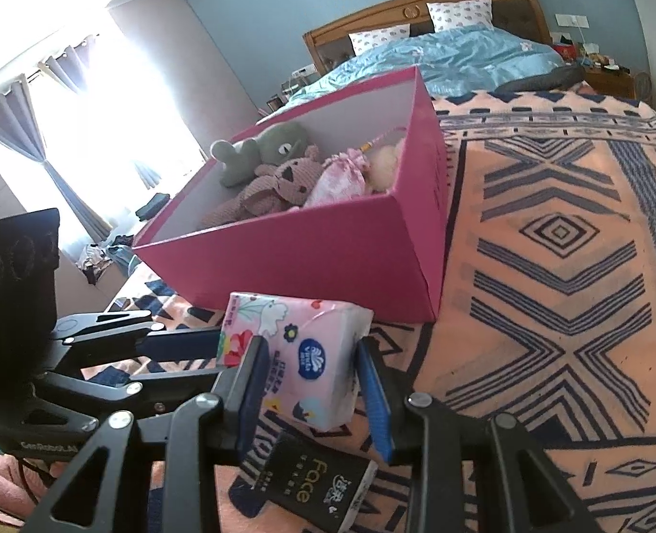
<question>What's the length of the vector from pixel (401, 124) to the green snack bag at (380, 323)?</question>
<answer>green snack bag not found</answer>
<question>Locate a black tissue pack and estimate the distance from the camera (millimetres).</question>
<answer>(317, 488), 127 mm</answer>
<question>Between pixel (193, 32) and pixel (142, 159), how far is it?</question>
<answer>about 1365 mm</answer>
